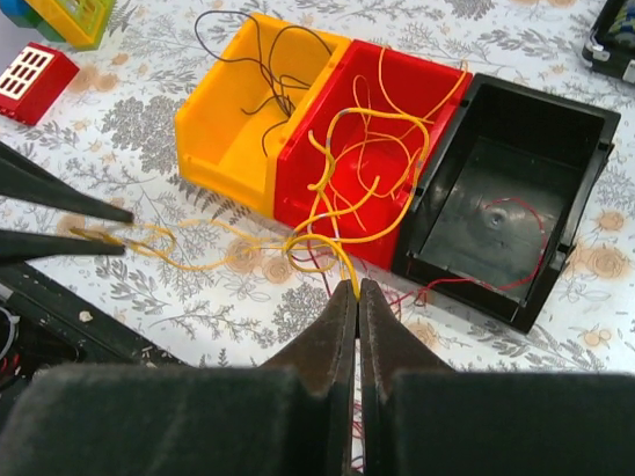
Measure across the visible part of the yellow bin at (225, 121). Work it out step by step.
Real span ~ 17.9 cm
Opposite edges: (213, 190), (288, 23)
Span in pixels = sqrt((288 - 213)**2 + (190 - 23)**2) = 183 px
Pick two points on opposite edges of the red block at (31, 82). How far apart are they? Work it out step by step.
Real span ~ 10.2 cm
Opposite edges: (5, 114), (58, 51)
Span in pixels = sqrt((58 - 5)**2 + (114 - 51)**2) = 82 px
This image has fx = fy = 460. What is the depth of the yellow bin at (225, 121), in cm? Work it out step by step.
Distance = focal length * real span / span in pixels = 460 * 17.9 / 183 = 45.0 cm
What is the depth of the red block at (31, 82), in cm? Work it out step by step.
Distance = focal length * real span / span in pixels = 460 * 10.2 / 82 = 57.2 cm
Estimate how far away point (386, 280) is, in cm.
41.3
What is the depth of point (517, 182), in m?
0.424
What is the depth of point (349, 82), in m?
0.427
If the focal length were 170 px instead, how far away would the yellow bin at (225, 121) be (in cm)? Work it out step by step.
Distance = focal length * real span / span in pixels = 170 * 17.9 / 183 = 16.6 cm
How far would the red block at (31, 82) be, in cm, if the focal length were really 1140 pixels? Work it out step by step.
Distance = focal length * real span / span in pixels = 1140 * 10.2 / 82 = 141.8 cm
